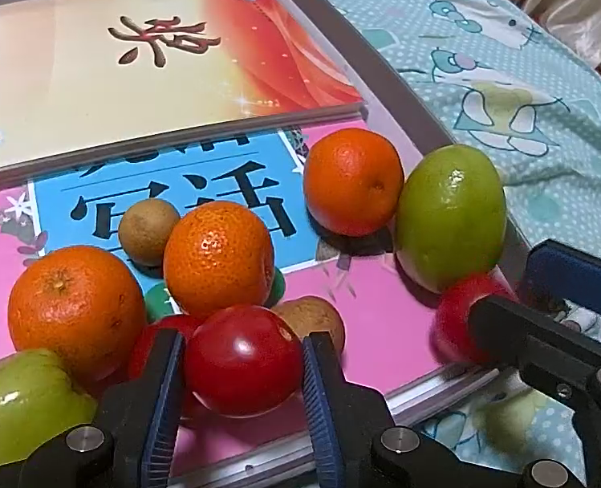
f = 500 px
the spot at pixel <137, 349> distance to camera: 12.9 centimeters
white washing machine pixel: no white washing machine in view
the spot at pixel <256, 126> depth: 21.8 centimeters
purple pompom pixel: not in frame
